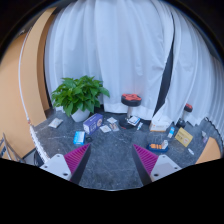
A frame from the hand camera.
[request] How much is the width of the purple box at x=93, y=122? A rough figure will do. Tell me briefly.
[reply] Somewhere near 95 millimetres.
[request] For my depth test, please say which of the grey marbled table at x=112, y=165 and the white pot at x=80, y=116 is the farther object. Tell me briefly.
[reply] The white pot lies farther out.
[request] Please estimate the real-world length of the purple box at x=93, y=122, taking its longest visible dimension. A rough figure will do. Tell me briefly.
[reply] Maybe 197 millimetres.
